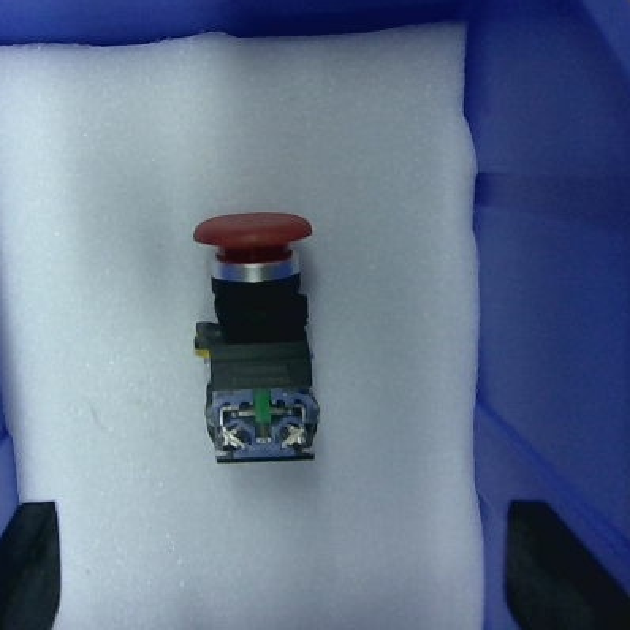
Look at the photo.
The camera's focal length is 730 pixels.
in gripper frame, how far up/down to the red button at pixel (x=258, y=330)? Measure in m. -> The gripper should go 0.025 m up.
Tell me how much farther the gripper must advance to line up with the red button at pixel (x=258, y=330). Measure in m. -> Looks like 0.077 m.
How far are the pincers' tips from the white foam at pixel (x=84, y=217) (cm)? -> Distance is 13.5 cm.
